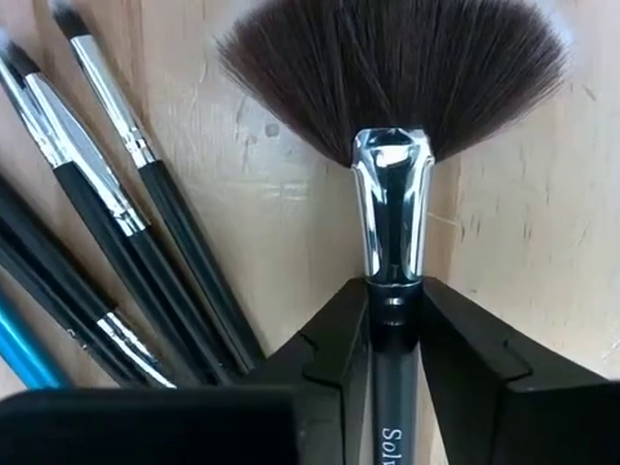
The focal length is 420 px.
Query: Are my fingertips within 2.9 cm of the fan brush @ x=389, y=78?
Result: no
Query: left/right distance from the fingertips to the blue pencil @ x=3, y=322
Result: left: 9.8 cm
